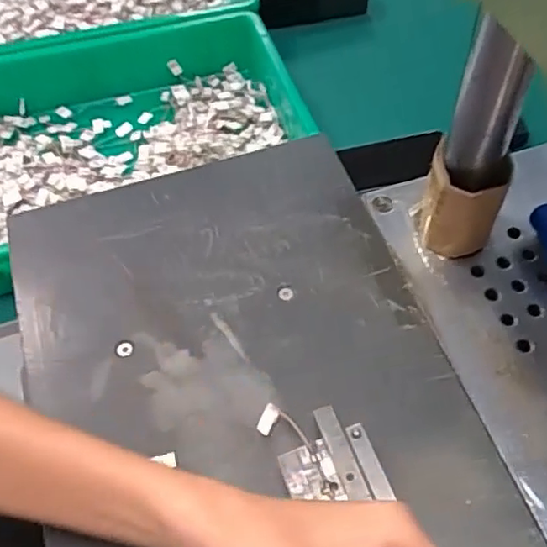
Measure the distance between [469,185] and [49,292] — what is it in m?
0.34

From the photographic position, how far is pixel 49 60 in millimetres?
738

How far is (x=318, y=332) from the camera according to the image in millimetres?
461

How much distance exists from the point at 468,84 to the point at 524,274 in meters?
0.18

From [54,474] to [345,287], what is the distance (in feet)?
0.84

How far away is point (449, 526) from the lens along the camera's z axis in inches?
14.62

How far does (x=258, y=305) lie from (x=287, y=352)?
5.2cm

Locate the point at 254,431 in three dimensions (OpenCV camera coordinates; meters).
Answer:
(-0.012, 0.113, 0.423)

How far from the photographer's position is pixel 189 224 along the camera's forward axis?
1.760ft

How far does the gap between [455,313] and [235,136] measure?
36.9cm

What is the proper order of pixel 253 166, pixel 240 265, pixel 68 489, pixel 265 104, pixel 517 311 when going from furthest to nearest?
pixel 265 104 > pixel 253 166 > pixel 240 265 > pixel 517 311 > pixel 68 489

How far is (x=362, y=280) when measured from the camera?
48.3 centimetres

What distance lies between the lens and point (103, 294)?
19.76 inches

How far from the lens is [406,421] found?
0.41 metres

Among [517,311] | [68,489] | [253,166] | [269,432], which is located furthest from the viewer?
[253,166]

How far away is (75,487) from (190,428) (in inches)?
4.98

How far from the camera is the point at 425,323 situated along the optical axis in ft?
1.50

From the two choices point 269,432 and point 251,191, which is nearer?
point 269,432

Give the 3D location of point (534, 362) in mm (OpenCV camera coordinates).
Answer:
(201, 68, 433)

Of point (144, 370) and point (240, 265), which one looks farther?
point (240, 265)

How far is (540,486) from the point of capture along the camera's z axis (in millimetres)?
378

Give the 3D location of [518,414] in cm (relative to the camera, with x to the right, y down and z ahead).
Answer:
(17.8, 10.2, 40.8)

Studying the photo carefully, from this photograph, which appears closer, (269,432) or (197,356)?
(269,432)
